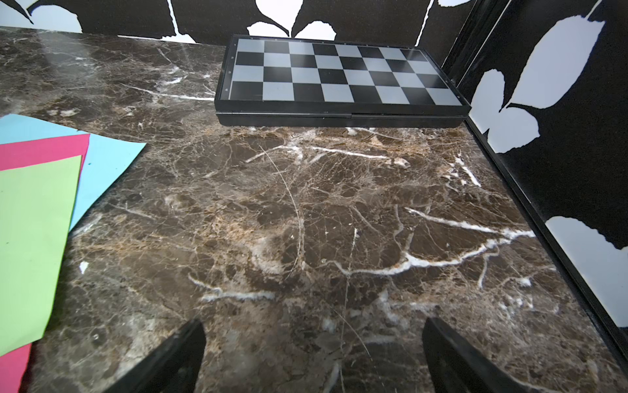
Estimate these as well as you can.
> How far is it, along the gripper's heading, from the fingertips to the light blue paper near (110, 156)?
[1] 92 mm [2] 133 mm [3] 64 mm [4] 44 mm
2
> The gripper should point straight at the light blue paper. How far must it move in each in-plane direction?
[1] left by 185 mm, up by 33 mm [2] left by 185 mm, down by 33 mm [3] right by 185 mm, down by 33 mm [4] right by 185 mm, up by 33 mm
1
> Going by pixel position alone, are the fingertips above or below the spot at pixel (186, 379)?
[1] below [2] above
2
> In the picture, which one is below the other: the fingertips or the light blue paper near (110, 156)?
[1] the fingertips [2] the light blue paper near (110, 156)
1
